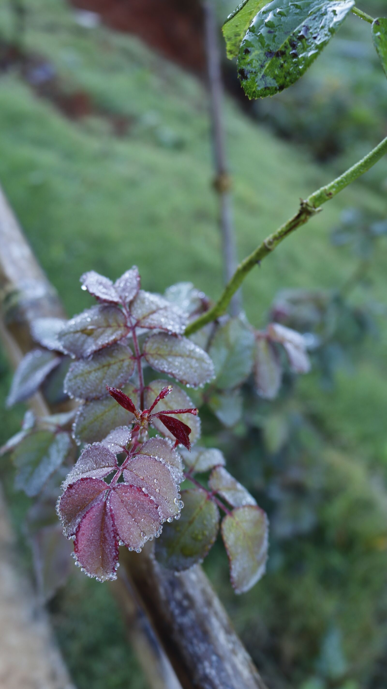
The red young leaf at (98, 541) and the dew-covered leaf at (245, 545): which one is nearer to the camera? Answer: the red young leaf
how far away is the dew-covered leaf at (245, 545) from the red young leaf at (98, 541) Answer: approx. 0.076 m
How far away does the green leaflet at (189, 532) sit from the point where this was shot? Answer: approx. 0.225 m
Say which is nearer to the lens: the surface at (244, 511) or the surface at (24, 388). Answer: the surface at (244, 511)
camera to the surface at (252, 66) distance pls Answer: approx. 0.179 m
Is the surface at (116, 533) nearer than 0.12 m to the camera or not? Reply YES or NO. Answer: NO
